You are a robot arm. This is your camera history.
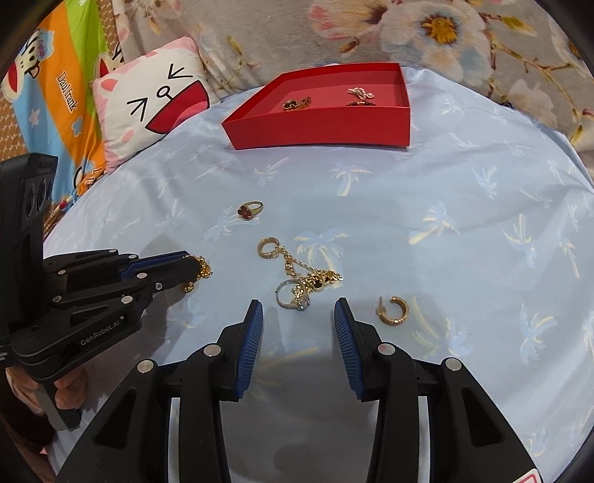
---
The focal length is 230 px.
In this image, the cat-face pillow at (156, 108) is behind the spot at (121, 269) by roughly 29.3 cm.
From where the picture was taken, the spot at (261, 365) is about 11.8 cm away.
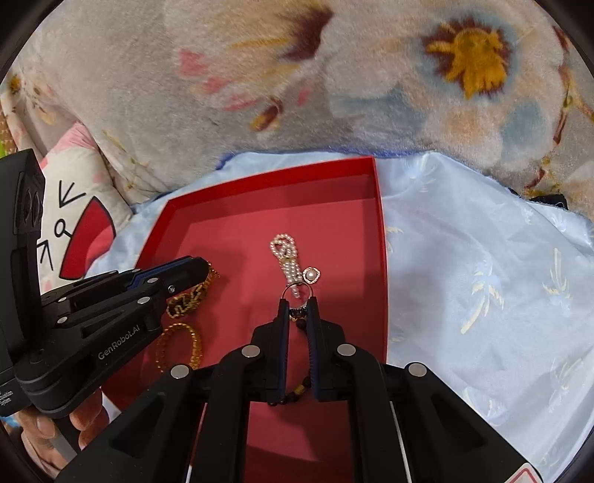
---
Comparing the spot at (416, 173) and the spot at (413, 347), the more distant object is the spot at (416, 173).
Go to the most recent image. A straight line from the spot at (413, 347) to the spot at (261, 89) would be 24.5 cm long.
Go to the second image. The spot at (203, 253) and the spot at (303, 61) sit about 21.5 cm from each other.
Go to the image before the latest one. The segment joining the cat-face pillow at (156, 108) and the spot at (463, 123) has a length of 65.5 cm.
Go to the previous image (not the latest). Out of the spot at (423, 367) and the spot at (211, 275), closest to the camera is the spot at (423, 367).
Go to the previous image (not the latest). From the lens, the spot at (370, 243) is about 15.9 cm away.
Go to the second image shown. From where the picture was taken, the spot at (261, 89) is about 17.1 cm away.
